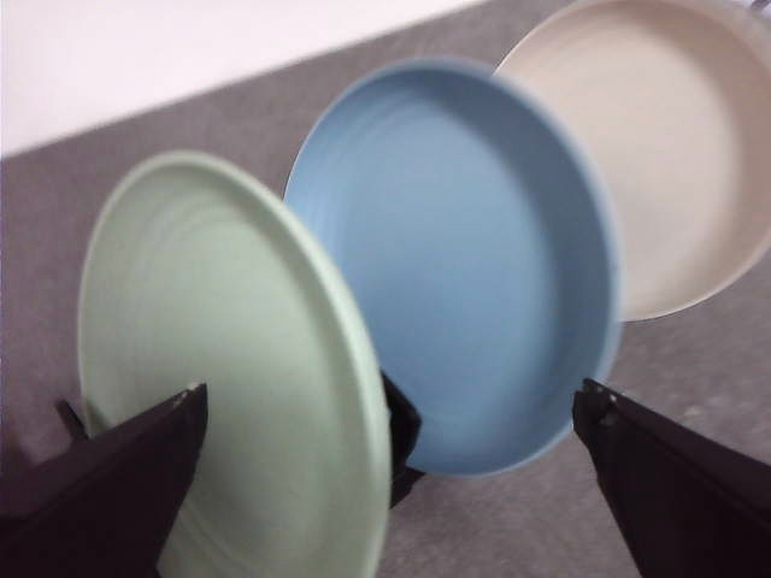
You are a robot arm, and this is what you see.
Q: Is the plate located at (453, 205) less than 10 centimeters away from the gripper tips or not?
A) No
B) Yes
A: A) No
